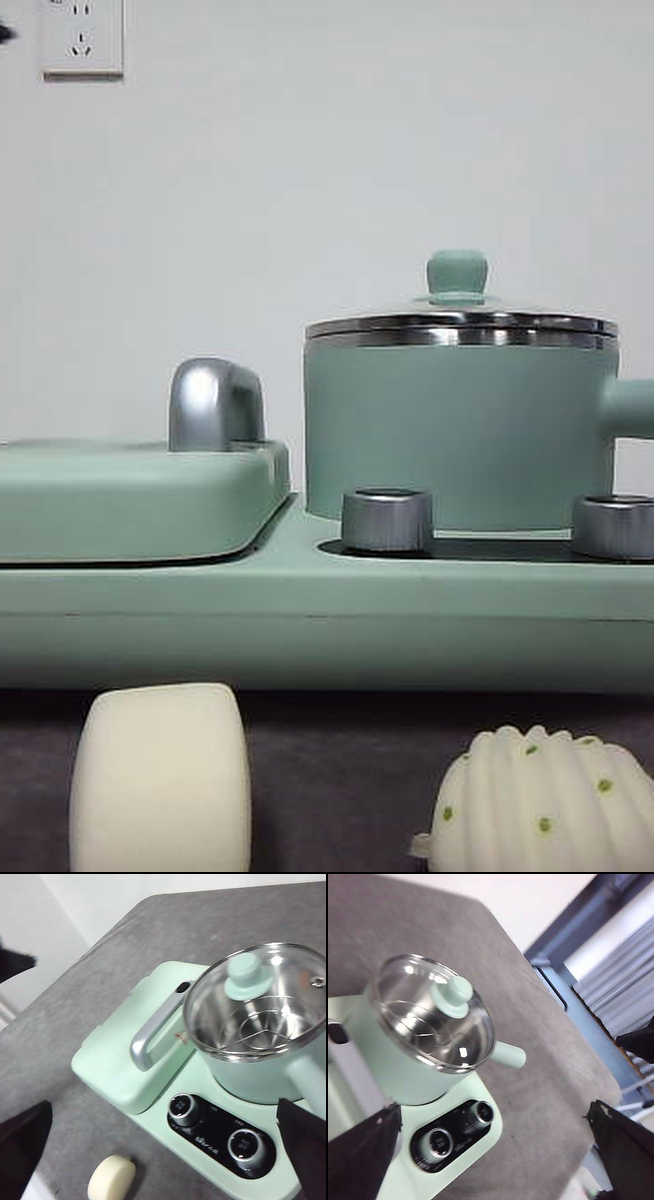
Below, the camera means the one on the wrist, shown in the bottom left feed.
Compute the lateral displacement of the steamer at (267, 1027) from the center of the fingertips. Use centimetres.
right by 12 centimetres

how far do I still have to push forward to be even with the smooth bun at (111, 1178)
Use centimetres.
about 18 centimetres

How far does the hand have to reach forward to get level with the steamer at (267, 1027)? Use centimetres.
about 23 centimetres

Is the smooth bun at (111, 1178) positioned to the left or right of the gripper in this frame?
left

